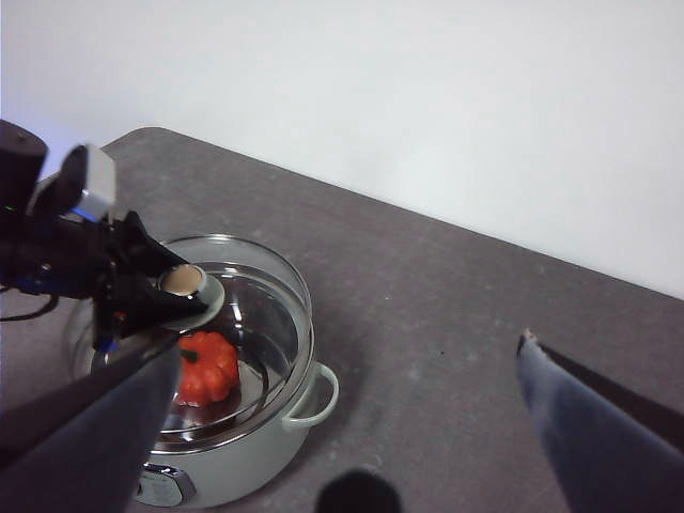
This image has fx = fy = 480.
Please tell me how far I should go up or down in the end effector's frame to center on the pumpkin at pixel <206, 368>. 21.3 cm down
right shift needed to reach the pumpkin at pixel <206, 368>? No
